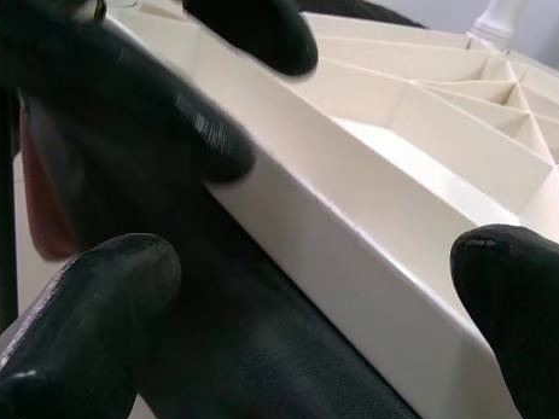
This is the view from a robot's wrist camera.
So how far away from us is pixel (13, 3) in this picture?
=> About 3.9 in
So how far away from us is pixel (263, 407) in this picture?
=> About 5.4 in
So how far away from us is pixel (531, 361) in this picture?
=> About 3.0 in
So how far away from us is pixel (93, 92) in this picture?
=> About 4.1 in
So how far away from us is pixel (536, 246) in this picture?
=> About 3.2 in
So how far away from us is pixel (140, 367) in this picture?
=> About 3.3 in
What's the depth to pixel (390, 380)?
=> About 5.1 in
